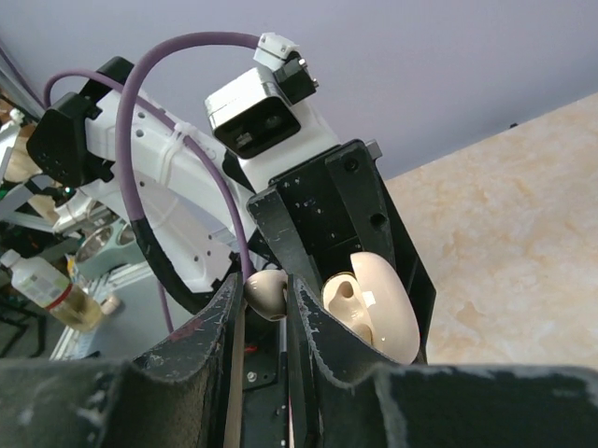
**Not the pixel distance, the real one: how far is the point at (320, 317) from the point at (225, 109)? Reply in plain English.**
The real-world distance between the point at (320, 317) and the point at (225, 109) is approximately 14.1 cm.

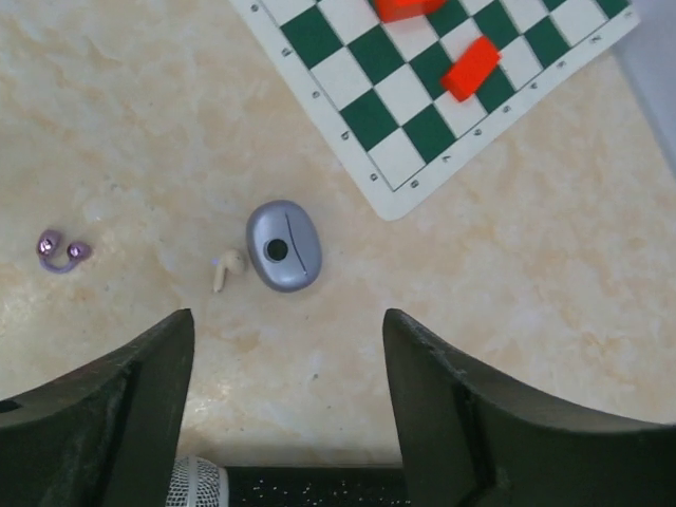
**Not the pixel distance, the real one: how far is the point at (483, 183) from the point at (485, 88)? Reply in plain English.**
The real-world distance between the point at (483, 183) and the point at (485, 88) is approximately 8.0 cm.

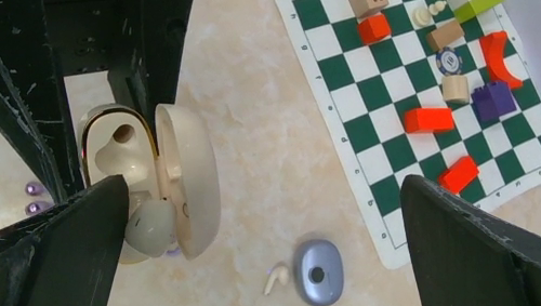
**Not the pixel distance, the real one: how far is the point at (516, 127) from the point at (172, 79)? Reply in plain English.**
The real-world distance between the point at (516, 127) and the point at (172, 79) is approximately 56.1 cm.

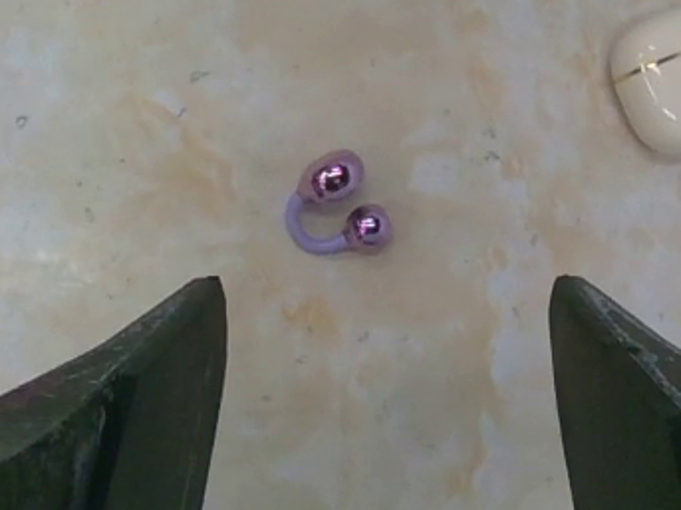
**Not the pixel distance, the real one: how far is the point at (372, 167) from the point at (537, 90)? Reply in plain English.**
The real-world distance between the point at (372, 167) and the point at (537, 90) is approximately 6.1 cm.

